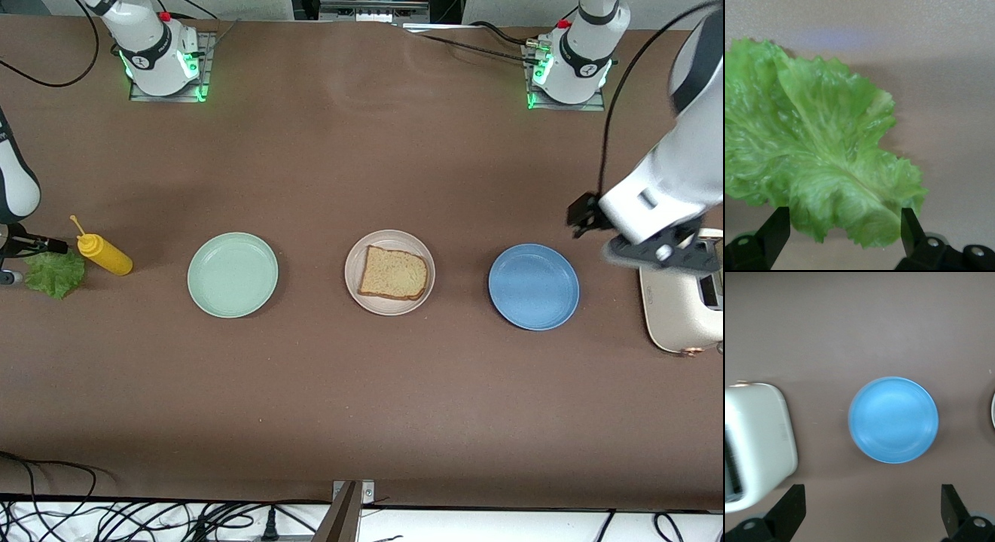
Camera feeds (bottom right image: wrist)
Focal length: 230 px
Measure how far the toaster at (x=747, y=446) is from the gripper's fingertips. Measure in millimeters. approx. 337 millimeters
